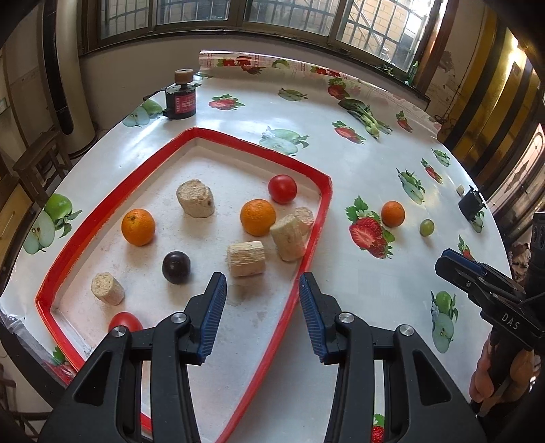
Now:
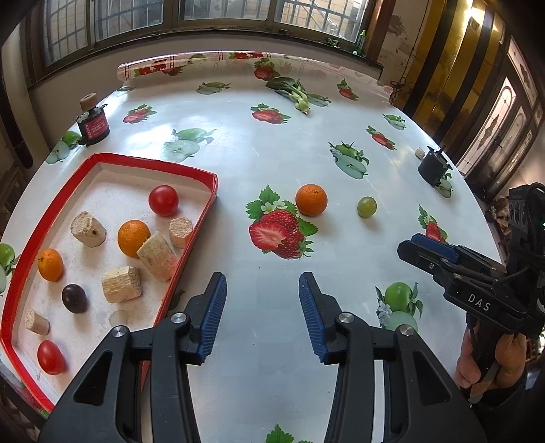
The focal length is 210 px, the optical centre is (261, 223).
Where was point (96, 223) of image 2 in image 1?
[211, 194]
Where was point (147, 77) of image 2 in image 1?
[226, 70]
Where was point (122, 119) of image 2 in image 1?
[208, 103]
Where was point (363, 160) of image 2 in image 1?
[421, 189]
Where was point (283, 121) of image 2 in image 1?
[360, 142]
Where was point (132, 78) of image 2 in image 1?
[213, 67]
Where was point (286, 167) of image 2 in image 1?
[369, 183]
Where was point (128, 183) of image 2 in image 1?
[233, 165]
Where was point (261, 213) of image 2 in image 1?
[356, 217]
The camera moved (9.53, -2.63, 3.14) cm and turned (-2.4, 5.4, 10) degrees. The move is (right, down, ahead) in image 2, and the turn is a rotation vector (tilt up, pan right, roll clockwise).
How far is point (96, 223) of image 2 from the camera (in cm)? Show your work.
Match in image 1: (211, 194)
Lens distortion: too large to triangulate
Depth: about 16.7 cm
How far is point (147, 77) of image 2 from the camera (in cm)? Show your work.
Match in image 1: (226, 70)
Lens distortion: too large to triangulate
Depth: about 41.1 cm
